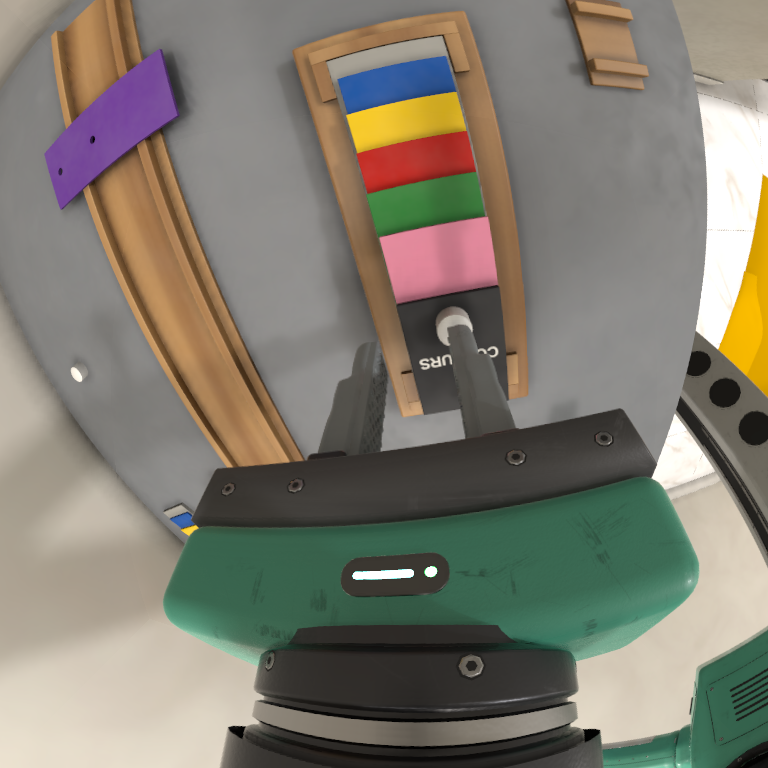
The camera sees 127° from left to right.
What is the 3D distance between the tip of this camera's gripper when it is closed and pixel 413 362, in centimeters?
3.3

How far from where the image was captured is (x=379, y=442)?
0.419ft

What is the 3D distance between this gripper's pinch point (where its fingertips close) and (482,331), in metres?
0.045

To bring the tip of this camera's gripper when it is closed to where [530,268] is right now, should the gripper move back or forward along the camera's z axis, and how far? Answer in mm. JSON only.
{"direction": "forward", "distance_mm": 32}

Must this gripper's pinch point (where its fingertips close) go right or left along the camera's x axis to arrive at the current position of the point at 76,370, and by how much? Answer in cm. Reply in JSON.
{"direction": "left", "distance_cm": 32.5}

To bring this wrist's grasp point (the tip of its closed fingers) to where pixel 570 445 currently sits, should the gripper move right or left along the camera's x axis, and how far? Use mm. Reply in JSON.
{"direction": "right", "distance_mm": 25}

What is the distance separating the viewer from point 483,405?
0.339 ft

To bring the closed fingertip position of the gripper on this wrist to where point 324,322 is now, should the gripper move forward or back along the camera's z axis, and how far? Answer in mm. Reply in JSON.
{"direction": "forward", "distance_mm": 64}

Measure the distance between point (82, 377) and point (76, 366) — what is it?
0.013 metres

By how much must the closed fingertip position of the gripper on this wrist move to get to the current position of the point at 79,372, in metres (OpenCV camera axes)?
(-0.322, 0.004, 0.092)

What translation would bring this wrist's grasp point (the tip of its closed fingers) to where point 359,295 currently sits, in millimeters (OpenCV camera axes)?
(-31, -41, 51)

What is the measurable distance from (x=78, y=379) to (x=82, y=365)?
0.015 metres

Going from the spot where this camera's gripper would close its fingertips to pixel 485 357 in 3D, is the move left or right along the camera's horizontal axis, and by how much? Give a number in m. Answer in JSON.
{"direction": "right", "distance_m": 0.022}

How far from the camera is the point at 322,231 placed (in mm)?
192

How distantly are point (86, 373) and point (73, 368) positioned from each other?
0.053 ft

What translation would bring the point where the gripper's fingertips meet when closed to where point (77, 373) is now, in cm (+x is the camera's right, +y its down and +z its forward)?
(-32.5, 0.5, 9.1)

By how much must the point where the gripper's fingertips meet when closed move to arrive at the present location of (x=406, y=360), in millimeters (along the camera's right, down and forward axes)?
(-1, 0, 60)

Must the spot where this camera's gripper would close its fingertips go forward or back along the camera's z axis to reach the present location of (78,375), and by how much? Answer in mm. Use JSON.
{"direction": "forward", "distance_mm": 93}

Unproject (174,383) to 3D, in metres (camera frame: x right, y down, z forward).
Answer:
(-0.173, 0.000, 0.251)

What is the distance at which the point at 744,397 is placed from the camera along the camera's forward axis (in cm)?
36.1
